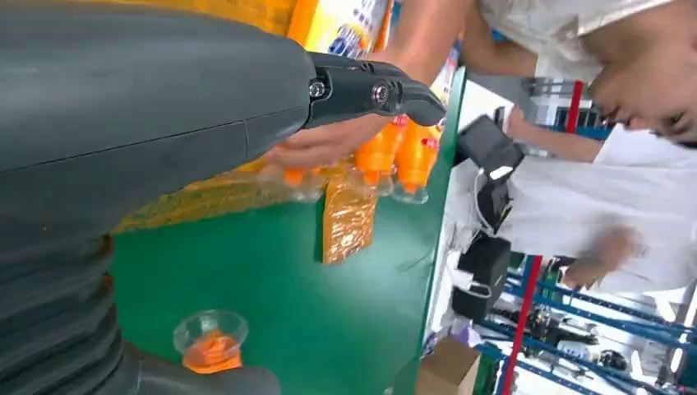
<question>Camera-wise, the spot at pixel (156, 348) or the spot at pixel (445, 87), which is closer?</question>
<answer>The spot at pixel (156, 348)</answer>
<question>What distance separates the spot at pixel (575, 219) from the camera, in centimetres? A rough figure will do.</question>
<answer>102 centimetres</answer>
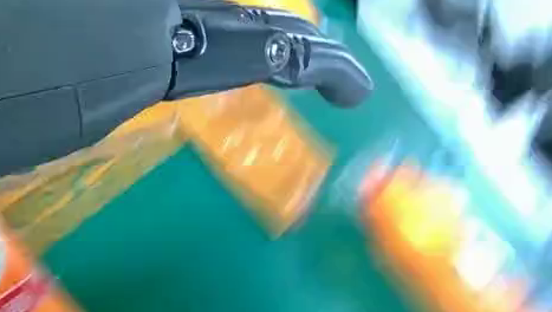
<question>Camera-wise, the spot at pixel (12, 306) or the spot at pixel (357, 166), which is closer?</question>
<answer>The spot at pixel (12, 306)</answer>
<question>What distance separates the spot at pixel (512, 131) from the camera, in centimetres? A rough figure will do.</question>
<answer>81 centimetres</answer>
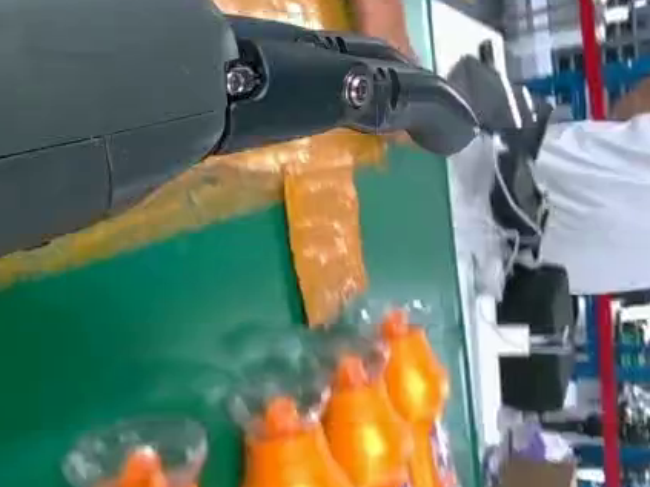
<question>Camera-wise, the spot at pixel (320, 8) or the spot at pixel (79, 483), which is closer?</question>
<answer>The spot at pixel (79, 483)</answer>
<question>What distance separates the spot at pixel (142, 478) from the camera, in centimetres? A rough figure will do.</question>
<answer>27 centimetres</answer>
